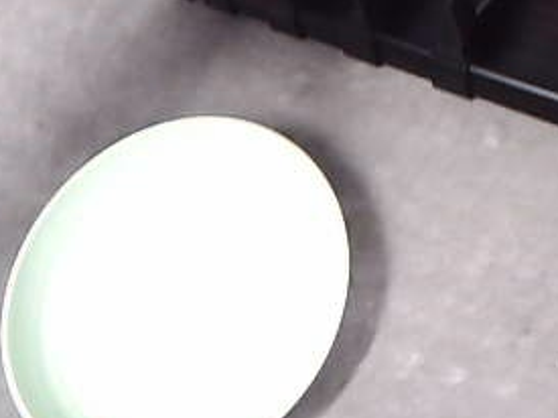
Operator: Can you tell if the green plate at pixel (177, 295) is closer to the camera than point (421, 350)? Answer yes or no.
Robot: No
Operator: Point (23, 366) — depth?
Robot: 503 mm
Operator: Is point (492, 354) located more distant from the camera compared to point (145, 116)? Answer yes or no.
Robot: No
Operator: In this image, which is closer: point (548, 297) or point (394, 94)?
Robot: Point (548, 297)
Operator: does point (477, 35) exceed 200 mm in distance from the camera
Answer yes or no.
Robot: Yes
